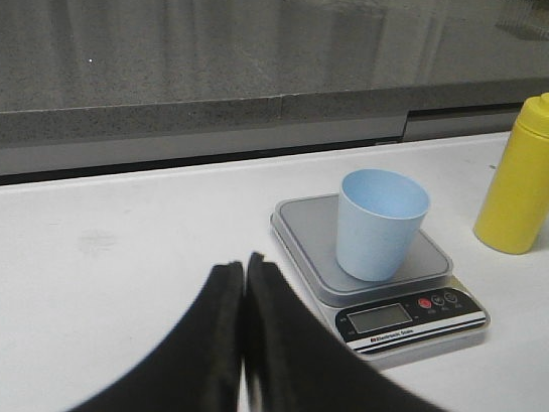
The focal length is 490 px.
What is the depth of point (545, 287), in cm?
51.5
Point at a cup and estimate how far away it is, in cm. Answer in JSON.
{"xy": [382, 203], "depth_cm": 46.6}
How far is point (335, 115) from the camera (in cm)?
69.6
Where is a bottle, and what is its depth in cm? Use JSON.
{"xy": [530, 173], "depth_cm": 50.4}
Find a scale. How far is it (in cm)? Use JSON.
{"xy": [418, 314], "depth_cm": 44.5}
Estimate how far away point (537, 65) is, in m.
0.829
